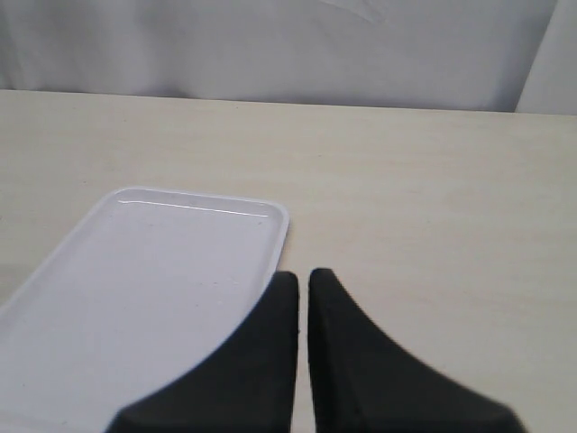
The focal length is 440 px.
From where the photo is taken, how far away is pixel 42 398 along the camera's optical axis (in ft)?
0.977

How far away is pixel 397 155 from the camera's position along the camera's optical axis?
0.570 metres

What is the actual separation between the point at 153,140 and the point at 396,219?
33.8 cm

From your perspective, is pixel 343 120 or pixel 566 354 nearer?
pixel 566 354

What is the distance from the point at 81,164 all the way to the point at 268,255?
28.3 centimetres

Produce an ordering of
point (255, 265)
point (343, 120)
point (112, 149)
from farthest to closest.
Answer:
1. point (343, 120)
2. point (112, 149)
3. point (255, 265)

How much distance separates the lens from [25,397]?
0.978ft

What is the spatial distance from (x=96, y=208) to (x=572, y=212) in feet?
1.624

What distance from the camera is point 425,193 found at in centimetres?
49.9

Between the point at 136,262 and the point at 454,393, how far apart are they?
380 millimetres

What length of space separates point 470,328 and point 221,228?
23.9 cm

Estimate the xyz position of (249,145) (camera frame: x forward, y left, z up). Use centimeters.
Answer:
(58.8, 5.0, 7.3)

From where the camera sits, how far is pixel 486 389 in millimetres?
308

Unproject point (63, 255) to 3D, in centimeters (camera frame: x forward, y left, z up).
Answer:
(40.4, 20.2, -4.9)

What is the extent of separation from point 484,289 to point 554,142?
1.070 ft

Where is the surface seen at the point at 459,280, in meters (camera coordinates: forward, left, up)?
(0.390, -0.150, -0.070)

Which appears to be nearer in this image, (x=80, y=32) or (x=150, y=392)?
(x=150, y=392)

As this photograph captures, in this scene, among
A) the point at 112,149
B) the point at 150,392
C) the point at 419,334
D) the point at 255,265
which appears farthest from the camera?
the point at 112,149

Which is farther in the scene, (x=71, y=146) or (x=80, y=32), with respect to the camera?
(x=80, y=32)

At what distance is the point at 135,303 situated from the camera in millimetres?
365

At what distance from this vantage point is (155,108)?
0.681 m

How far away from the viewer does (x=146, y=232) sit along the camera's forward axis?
438mm

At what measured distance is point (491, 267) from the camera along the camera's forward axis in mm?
404
